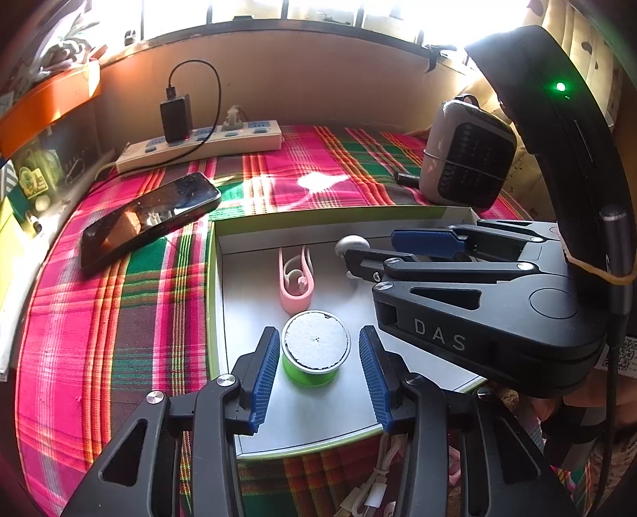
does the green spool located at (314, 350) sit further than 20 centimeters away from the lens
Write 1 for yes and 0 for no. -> 0
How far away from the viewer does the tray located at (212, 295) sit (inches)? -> about 5.0 inches
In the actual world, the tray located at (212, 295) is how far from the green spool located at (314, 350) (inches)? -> about 2.5 inches
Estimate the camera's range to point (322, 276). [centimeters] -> about 18.0 centimeters
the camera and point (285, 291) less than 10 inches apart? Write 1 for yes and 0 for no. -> 1
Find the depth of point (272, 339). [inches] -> about 4.2 inches
